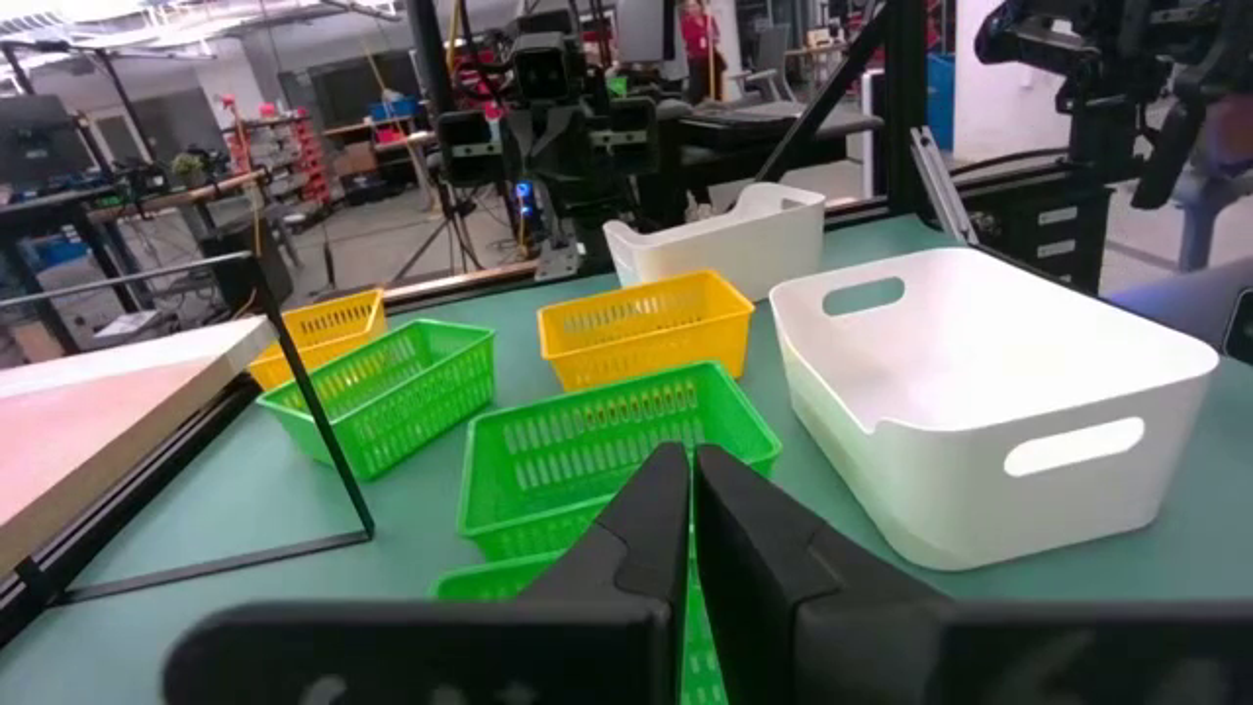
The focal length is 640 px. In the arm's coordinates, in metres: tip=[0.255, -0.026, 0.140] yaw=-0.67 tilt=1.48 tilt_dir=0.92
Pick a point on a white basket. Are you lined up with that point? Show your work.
White basket: at (999, 400)
Where the gripper would land if lowered straight down: below the image
Error right in the image ≈ 0.195 m
Error up in the image ≈ 0.259 m
Image right, in the arm's axes = (cos(yaw), sin(yaw)) = (cos(-0.67), sin(-0.67)) = (0.784, -0.621)
Image up, in the arm's axes = (-sin(yaw), cos(yaw)) = (0.621, 0.784)
Move = error right · image right + error up · image up = 0.195 · (0.784, -0.621) + 0.259 · (0.621, 0.784) = (0.314, 0.082) m
Goal = tip + move = (0.255, -0.026) + (0.314, 0.082) = (0.569, 0.056) m
Length of the move = √(0.314² + 0.082²) = 0.325 m
Lined up (within 0.02 m)? 0.325 ≥ 0.02, so no
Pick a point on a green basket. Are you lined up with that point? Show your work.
Green basket: at (412, 382)
Where the gripper would land if lowered straight down: below the image
Error right in the image ≈ -0.199 m
Error up in the image ≈ 0.327 m
Image right, in the arm's axes = (cos(yaw), sin(yaw)) = (cos(-0.67), sin(-0.67)) = (0.784, -0.621)
Image up, in the arm's axes = (-sin(yaw), cos(yaw)) = (0.621, 0.784)
Move = error right · image right + error up · image up = -0.199 · (0.784, -0.621) + 0.327 · (0.621, 0.784) = (0.047, 0.380) m
Goal = tip + move = (0.255, -0.026) + (0.047, 0.380) = (0.302, 0.354) m
Length of the move = √(0.047² + 0.380²) = 0.383 m
Lined up (within 0.02 m)? 0.383 ≥ 0.02, so no
